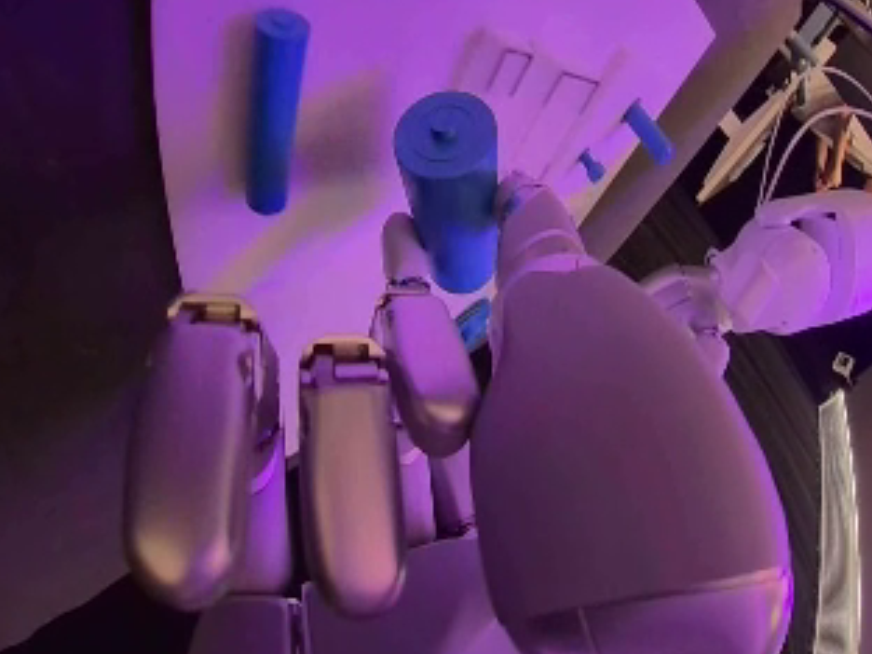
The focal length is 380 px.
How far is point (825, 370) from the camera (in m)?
2.193
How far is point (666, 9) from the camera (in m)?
0.187
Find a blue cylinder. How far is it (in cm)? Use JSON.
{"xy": [280, 37], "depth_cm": 6.9}
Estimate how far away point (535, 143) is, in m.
0.182
